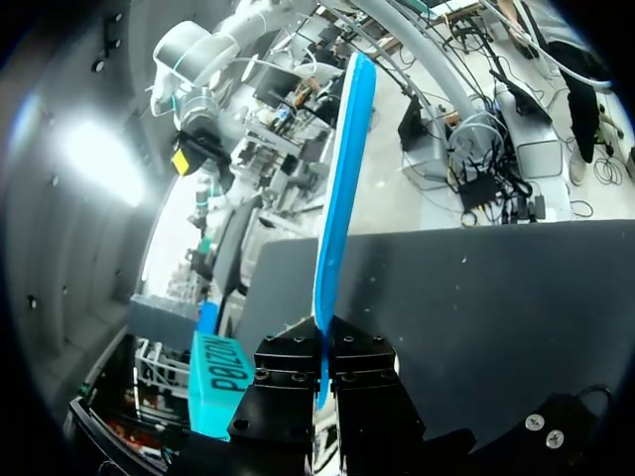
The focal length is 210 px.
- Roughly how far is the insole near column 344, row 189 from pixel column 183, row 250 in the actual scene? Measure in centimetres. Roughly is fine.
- The distance is about 540 cm.
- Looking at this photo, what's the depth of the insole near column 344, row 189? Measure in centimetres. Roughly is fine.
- 8 cm or so.
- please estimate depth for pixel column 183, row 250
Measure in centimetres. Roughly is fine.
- About 426 cm from the camera.
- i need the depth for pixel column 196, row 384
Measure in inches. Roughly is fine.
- It's 21 in away.
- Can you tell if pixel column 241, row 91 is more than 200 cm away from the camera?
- Yes
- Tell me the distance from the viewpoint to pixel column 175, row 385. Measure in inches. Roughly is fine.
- About 100 in.
